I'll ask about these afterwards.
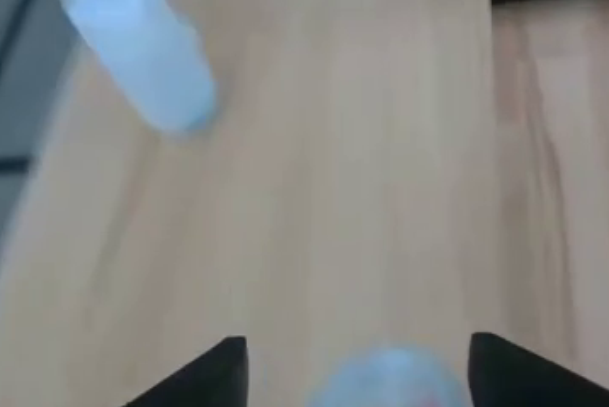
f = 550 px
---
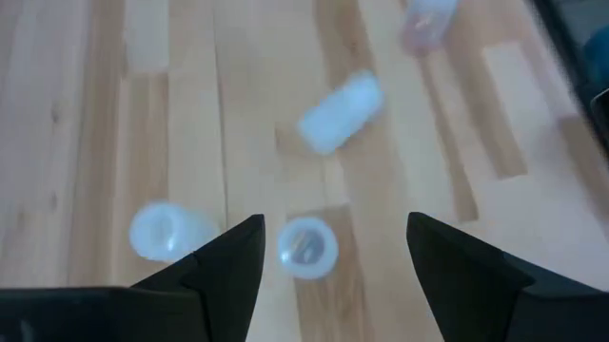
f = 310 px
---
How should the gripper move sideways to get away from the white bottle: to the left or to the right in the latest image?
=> Right
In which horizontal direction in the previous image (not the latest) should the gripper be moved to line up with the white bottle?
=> Left
